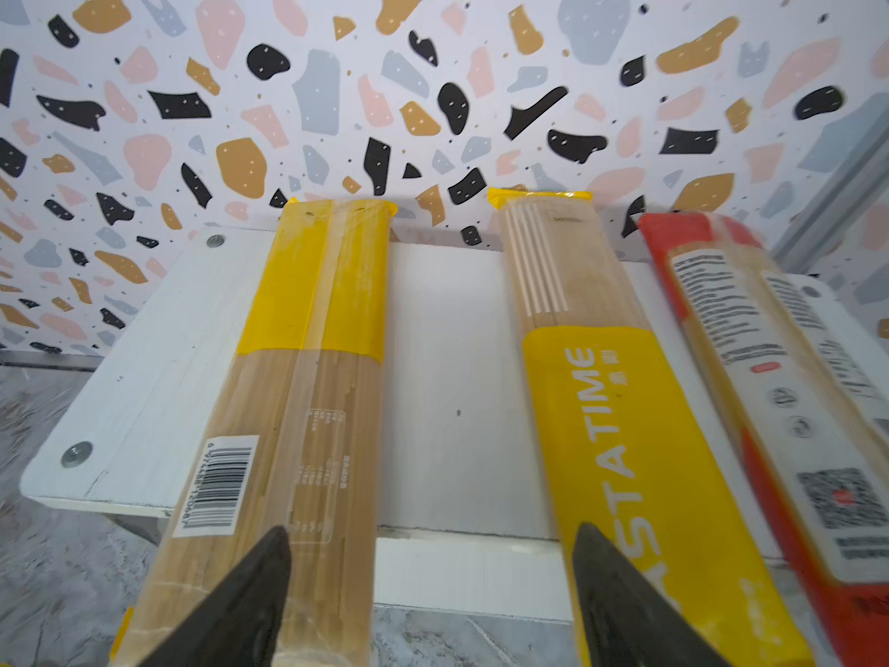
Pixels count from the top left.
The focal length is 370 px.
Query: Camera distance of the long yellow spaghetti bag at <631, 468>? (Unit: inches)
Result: It's about 6.7 inches away.
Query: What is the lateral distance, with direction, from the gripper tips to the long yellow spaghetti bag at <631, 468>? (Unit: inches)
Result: Something like 3.5 inches right.
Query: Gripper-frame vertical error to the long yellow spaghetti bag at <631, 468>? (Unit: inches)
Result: Move the gripper 1.6 inches down.
